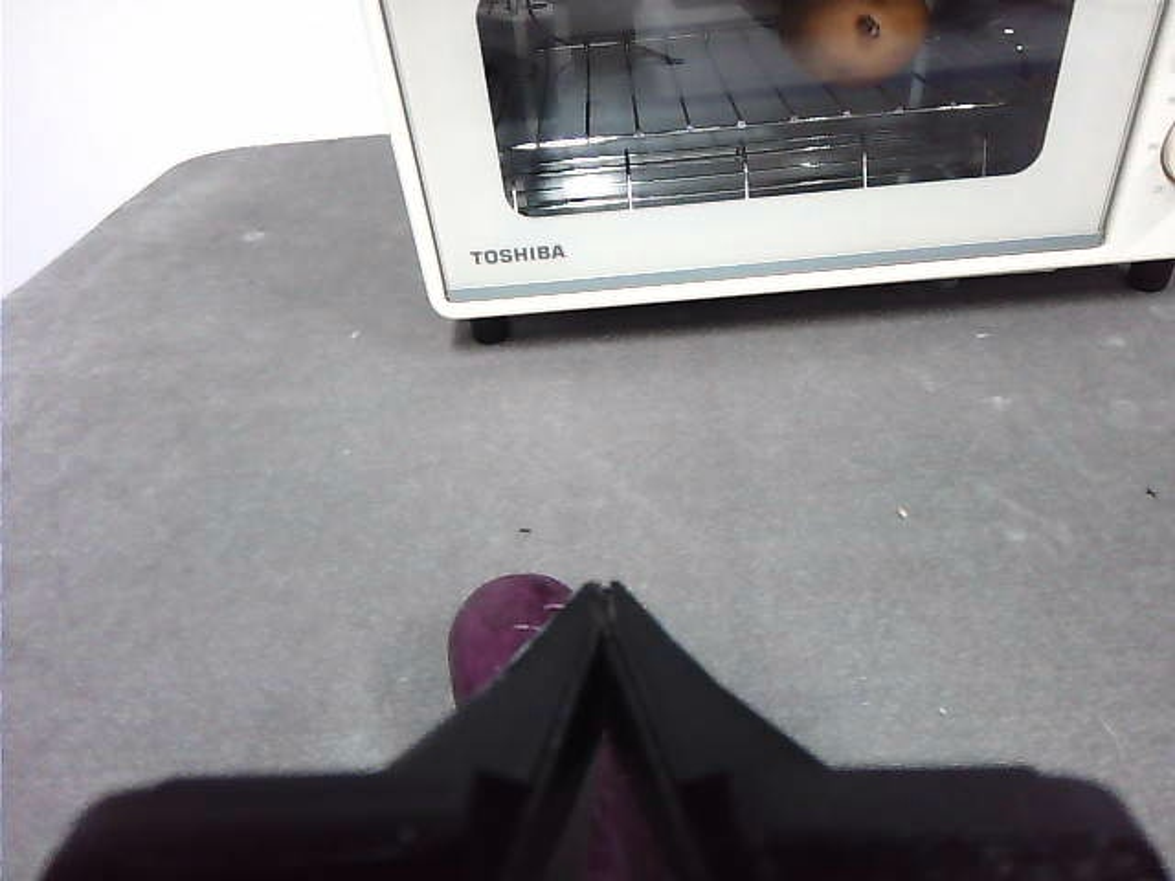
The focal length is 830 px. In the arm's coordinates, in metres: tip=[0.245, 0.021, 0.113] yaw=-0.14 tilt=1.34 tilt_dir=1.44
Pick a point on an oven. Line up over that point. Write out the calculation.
Oven: pixel (601, 151)
Spot straight below the gripper: below the picture
Offset right in the picture ≈ 0.000 m
Offset up in the picture ≈ 0.267 m
Picture right, in the arm's axes = (cos(yaw), sin(yaw)) = (cos(-0.14), sin(-0.14)) = (0.990, -0.140)
Picture up, in the arm's axes = (-sin(yaw), cos(yaw)) = (0.140, 0.990)
Move = offset right × picture right + offset up × picture up = 0.000 × (0.990, -0.140) + 0.267 × (0.140, 0.990) = (0.037, 0.264) m
New position = tip + move = (0.245, 0.021) + (0.037, 0.264) = (0.282, 0.285) m
Distance to move = √(0.037² + 0.264²) = 0.267 m
Lined up before moving (within 0.02 m)? 0.267 ≥ 0.02, so no
